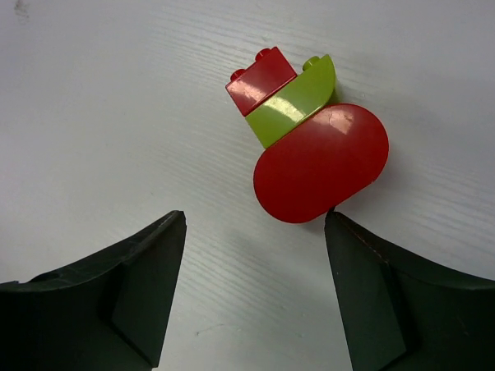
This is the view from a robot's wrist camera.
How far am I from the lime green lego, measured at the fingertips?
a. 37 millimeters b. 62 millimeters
b

